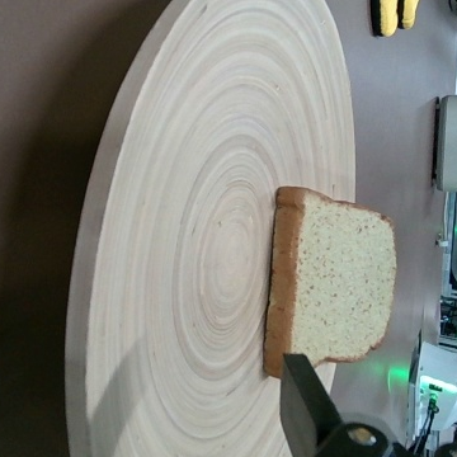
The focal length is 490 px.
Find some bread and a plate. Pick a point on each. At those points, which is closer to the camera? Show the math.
Bread: pixel (334, 281), depth ≈ 32.9 cm
Plate: pixel (192, 211), depth ≈ 22.8 cm
Comparison: 22.8 < 32.9
Closer to the camera: plate
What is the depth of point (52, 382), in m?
0.184
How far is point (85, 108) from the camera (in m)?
0.190
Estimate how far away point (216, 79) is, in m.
0.222
